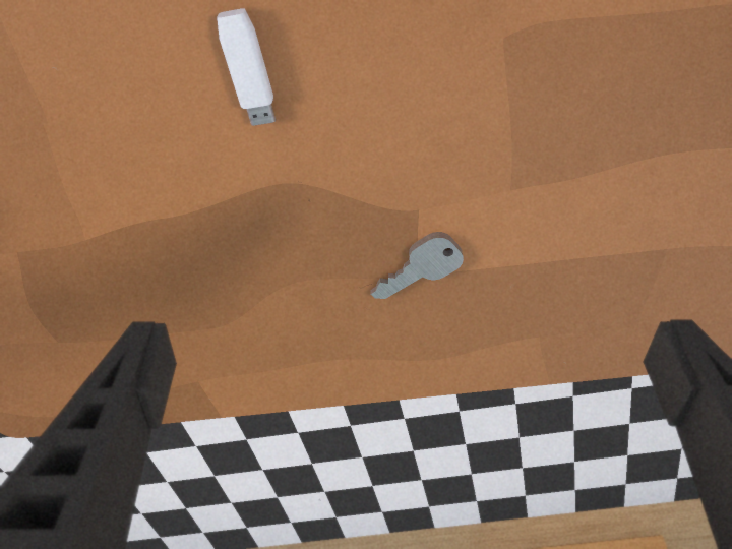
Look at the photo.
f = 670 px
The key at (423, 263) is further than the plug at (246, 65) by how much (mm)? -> 52 mm
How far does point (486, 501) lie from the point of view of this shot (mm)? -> 367 mm
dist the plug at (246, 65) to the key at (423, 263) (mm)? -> 97 mm
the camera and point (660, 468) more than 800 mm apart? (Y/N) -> N
